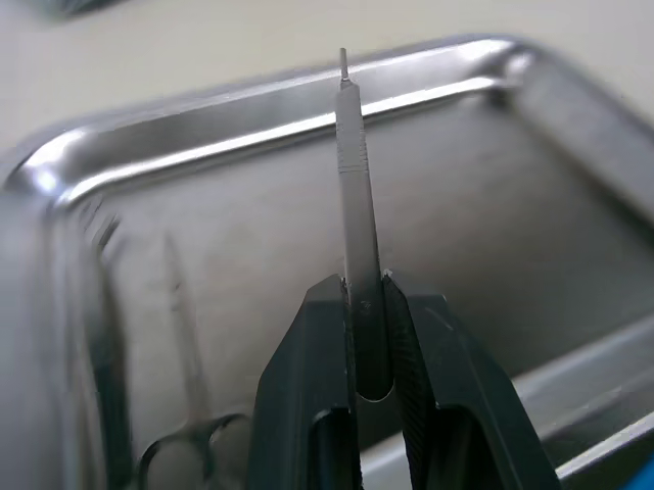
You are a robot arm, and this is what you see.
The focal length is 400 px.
**Question:** Could you work out the distance between the spot at (46, 320) and the spot at (101, 175)? Measure in cm. No need to be exact. Leave out the unit.
**Answer:** 8

**Question:** distance camera the spot at (518, 59)
Measure in cm. No need to be exact. Leave out the unit.
**Answer:** 24

**Question:** At what distance from the camera does the slim straight metal instrument at pixel (354, 153) appear? Measure in cm. No need to be exact. Leave out the unit.
**Answer:** 11

**Question:** So how far away from us is the spot at (156, 312) in this picture? Measure in cm. No need to be exact. Leave out the unit.
**Answer:** 17

**Question:** please estimate depth for the spot at (436, 315)
Measure in cm. No need to be exact. Leave out the unit.
**Answer:** 7

**Question:** I want to know how far the spot at (46, 320) is from the camera. Measure in cm. No need to be exact. Leave out the unit.
**Answer:** 16

